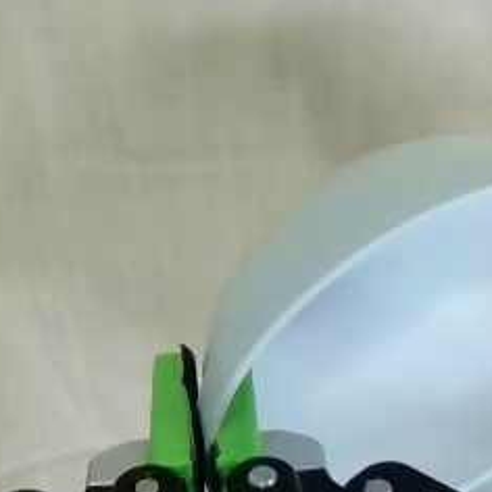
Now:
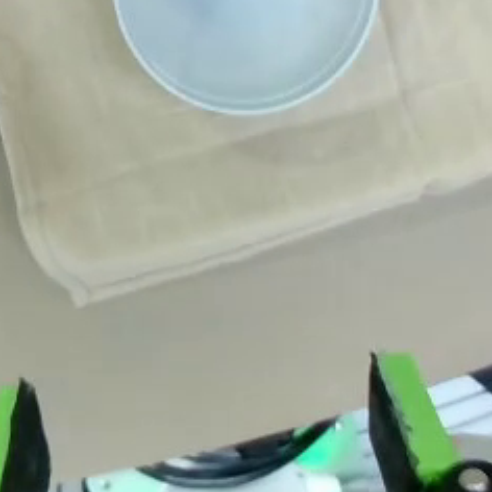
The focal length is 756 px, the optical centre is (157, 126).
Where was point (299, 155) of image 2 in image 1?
hidden
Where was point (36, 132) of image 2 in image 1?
out of view
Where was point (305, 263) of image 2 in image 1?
out of view
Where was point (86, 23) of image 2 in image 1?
[69, 259]
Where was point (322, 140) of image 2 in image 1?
hidden
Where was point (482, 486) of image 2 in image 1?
on the gripper
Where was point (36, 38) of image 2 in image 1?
out of view
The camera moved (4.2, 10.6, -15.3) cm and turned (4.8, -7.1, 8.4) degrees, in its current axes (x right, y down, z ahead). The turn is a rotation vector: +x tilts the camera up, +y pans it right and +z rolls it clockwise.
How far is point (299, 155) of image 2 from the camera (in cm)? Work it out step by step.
Match in image 1: hidden, so can't triangulate
Estimated depth ≈ 38.4 cm
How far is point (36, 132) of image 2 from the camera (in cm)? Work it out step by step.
Match in image 1: out of view, so can't triangulate
Estimated depth ≈ 37.3 cm
